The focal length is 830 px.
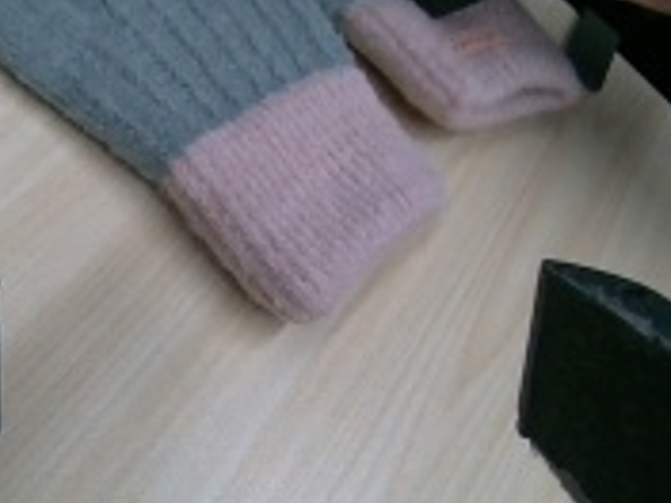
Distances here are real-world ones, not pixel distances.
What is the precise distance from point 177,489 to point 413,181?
10.9cm

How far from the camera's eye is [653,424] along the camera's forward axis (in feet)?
0.281

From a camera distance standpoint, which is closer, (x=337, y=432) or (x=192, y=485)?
(x=192, y=485)

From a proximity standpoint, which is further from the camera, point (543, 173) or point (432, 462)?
point (543, 173)

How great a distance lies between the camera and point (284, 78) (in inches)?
9.14

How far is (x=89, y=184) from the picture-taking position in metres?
0.198

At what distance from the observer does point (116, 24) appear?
0.212 metres

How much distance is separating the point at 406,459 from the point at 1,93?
13.7 centimetres

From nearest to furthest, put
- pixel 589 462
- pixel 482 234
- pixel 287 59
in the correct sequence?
pixel 589 462
pixel 287 59
pixel 482 234

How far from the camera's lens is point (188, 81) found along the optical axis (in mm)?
214

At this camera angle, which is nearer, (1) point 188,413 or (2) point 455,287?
(1) point 188,413

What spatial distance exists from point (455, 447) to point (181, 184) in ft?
0.330

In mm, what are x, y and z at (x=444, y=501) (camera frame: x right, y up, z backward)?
(27, -63, -216)

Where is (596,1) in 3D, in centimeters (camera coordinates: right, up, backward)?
(11.4, 11.2, -39.6)

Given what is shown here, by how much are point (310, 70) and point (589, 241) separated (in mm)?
120

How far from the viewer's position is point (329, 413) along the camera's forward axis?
0.209 meters

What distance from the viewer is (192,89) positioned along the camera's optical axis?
0.213m

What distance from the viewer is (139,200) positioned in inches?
8.05

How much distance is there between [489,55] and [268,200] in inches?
4.63

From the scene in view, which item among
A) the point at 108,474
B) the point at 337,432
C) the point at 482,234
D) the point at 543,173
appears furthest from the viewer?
the point at 543,173

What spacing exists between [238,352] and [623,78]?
23.4 centimetres

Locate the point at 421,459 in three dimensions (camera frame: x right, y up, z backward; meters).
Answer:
(0.021, -0.053, -0.218)

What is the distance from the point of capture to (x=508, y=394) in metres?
0.246
